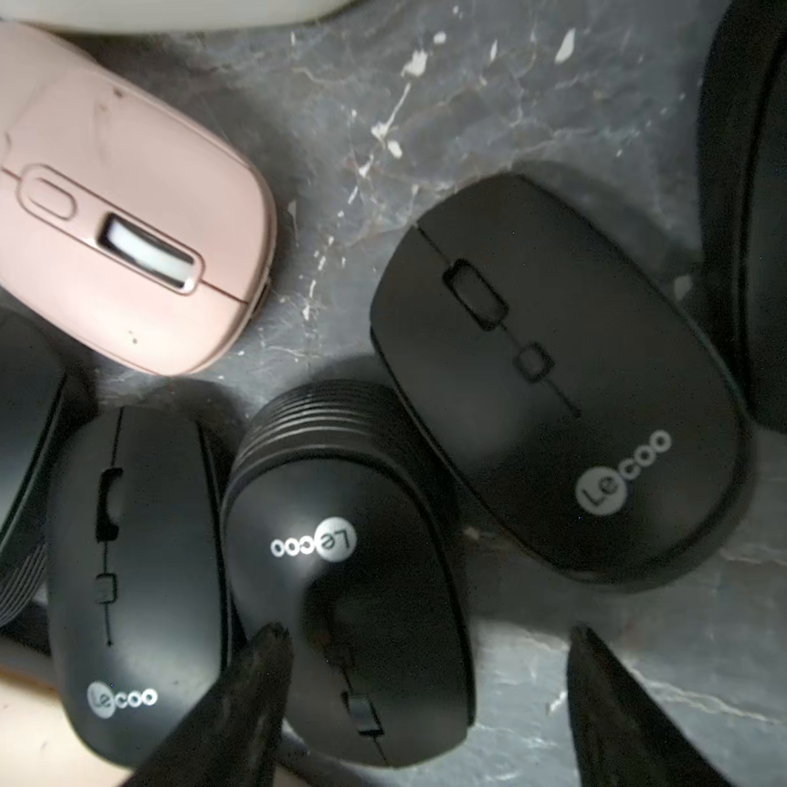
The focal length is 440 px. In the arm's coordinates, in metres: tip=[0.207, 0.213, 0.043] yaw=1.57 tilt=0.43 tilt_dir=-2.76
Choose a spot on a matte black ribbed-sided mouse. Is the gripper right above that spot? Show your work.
Matte black ribbed-sided mouse: at (350, 565)
Spot straight below the gripper: (442, 619)
Gap right in the image ≈ -0.020 m
Gap up in the image ≈ 0.013 m
Image right, in the arm's axes = (cos(yaw), sin(yaw)) = (cos(1.57), sin(1.57)) = (0.001, 1.000)
Image up, in the arm's axes = (-sin(yaw), cos(yaw)) = (-1.000, 0.001)
Move = gap right * image right + gap up * image up = -0.020 * (0.001, 1.000) + 0.013 * (-1.000, 0.001) = (-0.013, -0.020) m
New position = tip + move = (0.207, 0.213) + (-0.013, -0.020) = (0.194, 0.193) m
Length of the move = sqrt((-0.013)^2 + (-0.020)^2) = 0.024 m
Lined up (within 0.02 m)? 0.024 >= 0.02, so no
